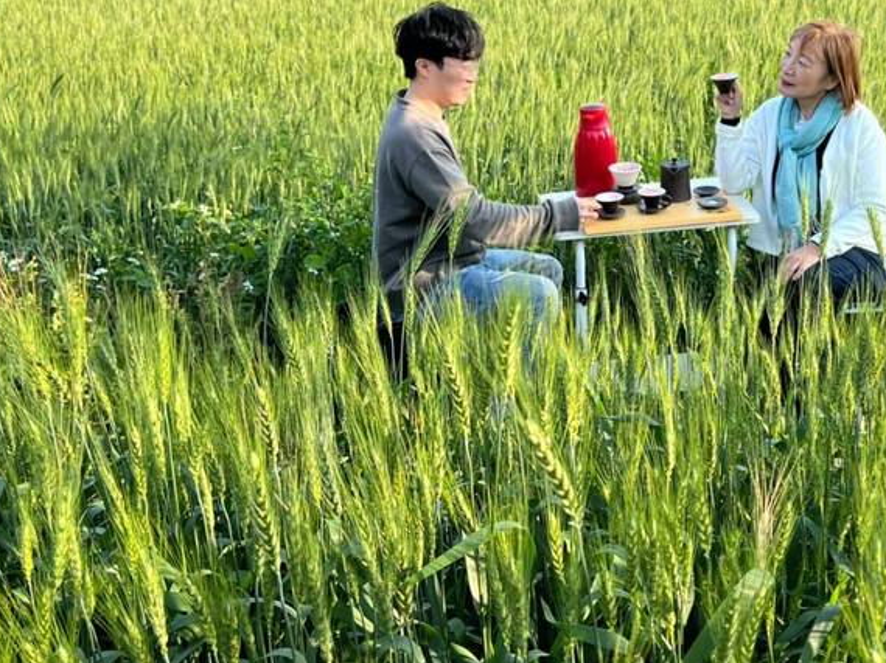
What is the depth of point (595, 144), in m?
3.22
